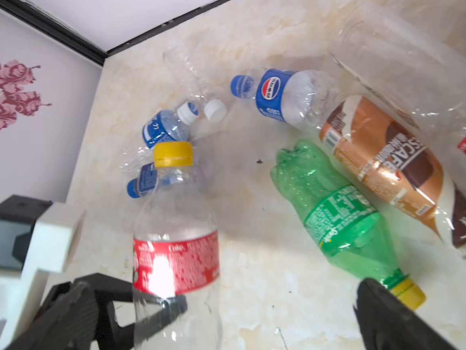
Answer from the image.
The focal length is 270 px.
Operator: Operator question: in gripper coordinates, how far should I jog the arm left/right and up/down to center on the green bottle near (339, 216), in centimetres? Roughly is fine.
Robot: 10 centimetres right and 7 centimetres down
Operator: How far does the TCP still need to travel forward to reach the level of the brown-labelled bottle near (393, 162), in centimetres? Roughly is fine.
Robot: 13 centimetres
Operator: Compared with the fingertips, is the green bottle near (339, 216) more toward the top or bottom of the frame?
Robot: top
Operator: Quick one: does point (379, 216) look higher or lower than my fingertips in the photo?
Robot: higher
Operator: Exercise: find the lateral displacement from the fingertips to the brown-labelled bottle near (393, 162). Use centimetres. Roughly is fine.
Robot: 14 centimetres right
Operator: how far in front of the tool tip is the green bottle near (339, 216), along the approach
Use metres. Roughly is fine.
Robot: 0.12 metres
